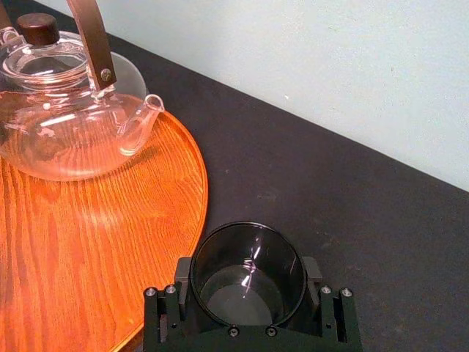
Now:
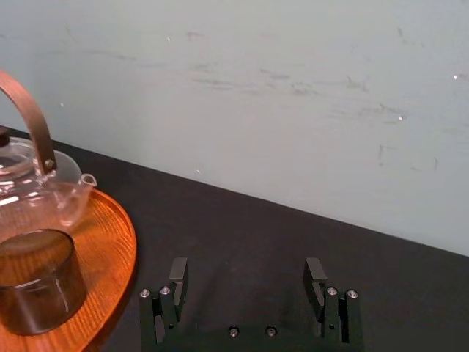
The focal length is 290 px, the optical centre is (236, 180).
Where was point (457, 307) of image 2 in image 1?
out of view
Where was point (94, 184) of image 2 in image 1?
[161, 108]
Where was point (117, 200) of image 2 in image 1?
[188, 124]
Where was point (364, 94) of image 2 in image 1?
out of view
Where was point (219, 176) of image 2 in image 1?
[316, 109]
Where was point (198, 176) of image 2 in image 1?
[288, 105]
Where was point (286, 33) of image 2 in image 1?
out of view
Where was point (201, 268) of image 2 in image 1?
[286, 235]
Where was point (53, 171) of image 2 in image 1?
[111, 85]
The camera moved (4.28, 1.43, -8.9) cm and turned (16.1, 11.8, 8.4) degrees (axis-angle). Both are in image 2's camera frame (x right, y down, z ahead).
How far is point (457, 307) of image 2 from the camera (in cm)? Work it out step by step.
In image 1: out of view, so can't triangulate
Estimated depth ≈ 29.4 cm
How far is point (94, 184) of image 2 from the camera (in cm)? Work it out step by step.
In image 1: (161, 108)
Lens distortion: small
Without the rotation = (161, 108) rotated by (-16.1, -11.8, -8.4) degrees = (91, 205)
Parallax in y = 205 − 184 = 21 px
Pixels from centre = 205 − 180 = 25 px
Depth = (focal length × move down − pixels from centre × move ahead) ÷ parallax = (290 × 1.43 − 25 × (-8.9)) ÷ 21 = (414.7 − (-222.5)) ÷ 21 = 637.2 ÷ 21 = 30.3 cm
